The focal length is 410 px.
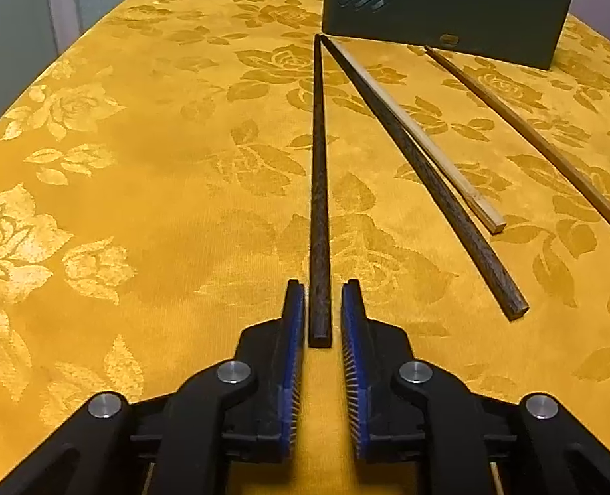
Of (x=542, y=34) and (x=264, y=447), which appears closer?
(x=264, y=447)

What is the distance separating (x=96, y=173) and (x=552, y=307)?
0.664 feet

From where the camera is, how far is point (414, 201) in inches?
6.71

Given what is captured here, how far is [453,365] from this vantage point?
0.122 meters

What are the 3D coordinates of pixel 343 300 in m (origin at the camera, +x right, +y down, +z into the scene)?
(0.011, 0.015, 0.112)

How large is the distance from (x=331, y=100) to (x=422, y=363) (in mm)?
177

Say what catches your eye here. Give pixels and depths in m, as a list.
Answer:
- yellow desk (119,166): 0.174 m
- dark chopstick (319,180): 0.176 m

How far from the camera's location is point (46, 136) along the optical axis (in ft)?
0.618

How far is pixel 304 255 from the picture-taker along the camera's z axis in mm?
148

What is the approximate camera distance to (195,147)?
0.612 feet

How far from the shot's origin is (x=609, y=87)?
290 mm

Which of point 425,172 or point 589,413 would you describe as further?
point 425,172

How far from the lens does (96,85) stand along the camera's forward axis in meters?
0.226

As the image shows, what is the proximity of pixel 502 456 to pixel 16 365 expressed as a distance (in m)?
0.140

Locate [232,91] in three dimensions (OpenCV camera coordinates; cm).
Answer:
(-4.3, -9.0, 22.3)

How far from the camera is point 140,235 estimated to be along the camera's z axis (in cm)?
14.9

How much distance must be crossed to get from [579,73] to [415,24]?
6.97 inches

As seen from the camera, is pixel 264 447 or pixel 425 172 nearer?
pixel 264 447
